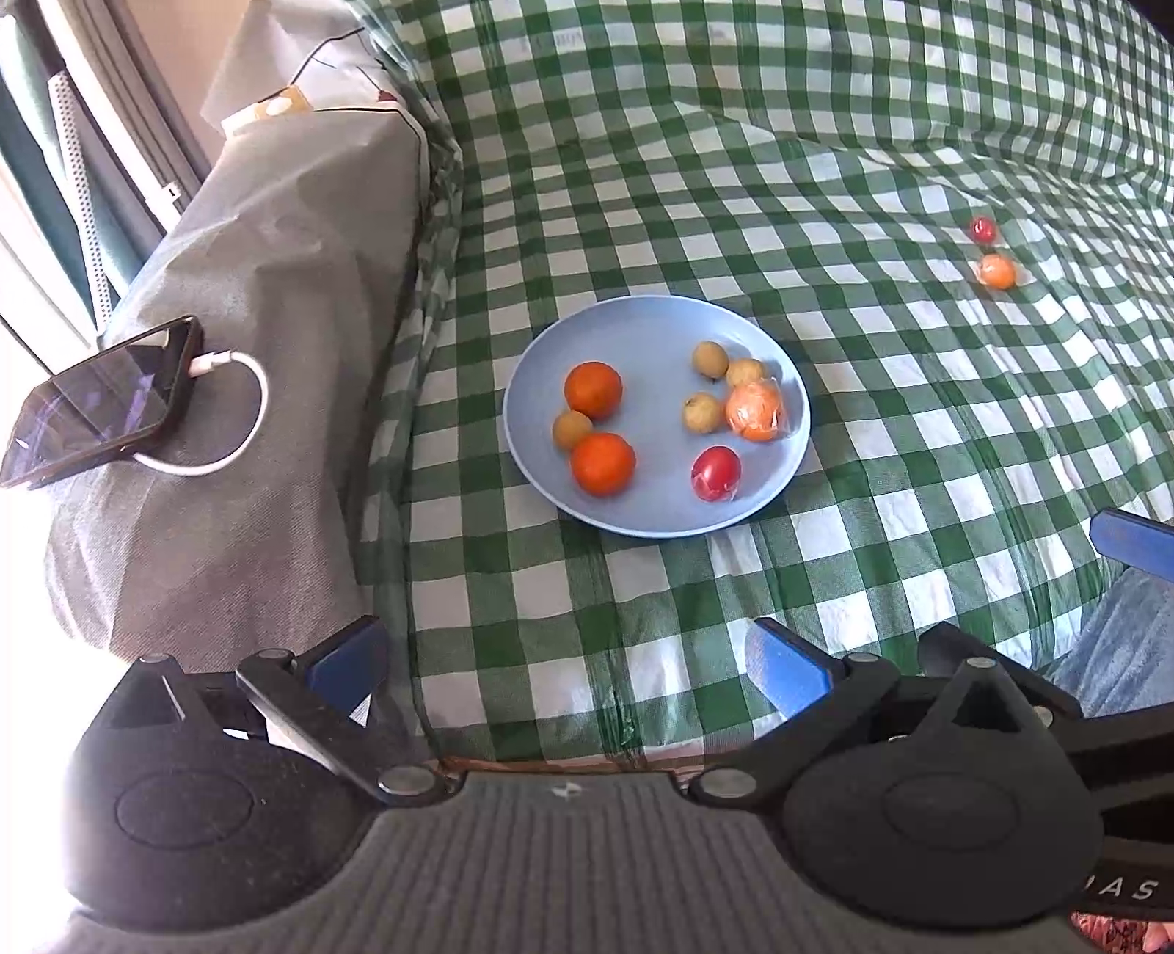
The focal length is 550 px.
> If a scanner read the photo column by column starting from the left, which would it reach first: the wrapped red fruit located at column 715, row 472 or the small red fruit located at column 982, row 229?
The wrapped red fruit
> From the camera's view, is it untrue that the wrapped orange fruit located at column 755, row 410 is not to the right of the small red fruit located at column 982, row 229?
No
> Could the gripper sweep through the whole right half of the photo and hit the small orange fruit located at column 996, row 271?
Yes
